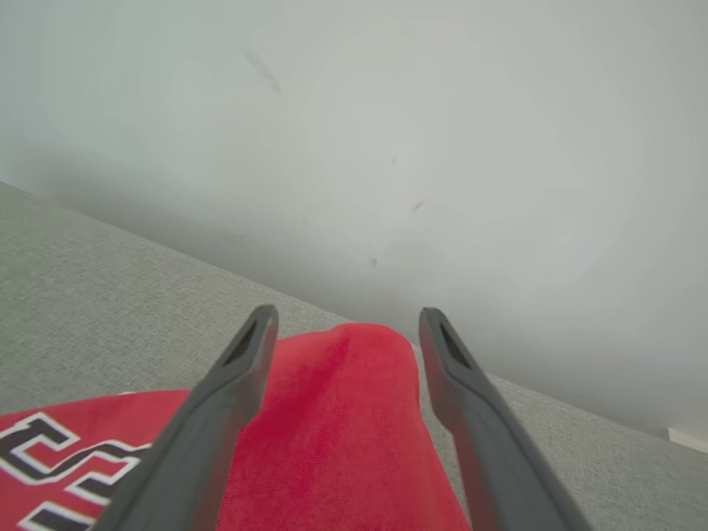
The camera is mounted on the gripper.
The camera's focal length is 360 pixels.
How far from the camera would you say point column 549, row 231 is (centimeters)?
29cm

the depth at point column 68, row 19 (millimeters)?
319mm

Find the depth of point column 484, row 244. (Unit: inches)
13in

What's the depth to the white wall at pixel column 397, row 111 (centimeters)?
27cm

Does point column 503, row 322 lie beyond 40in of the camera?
Nope

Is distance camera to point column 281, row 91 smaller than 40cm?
Yep

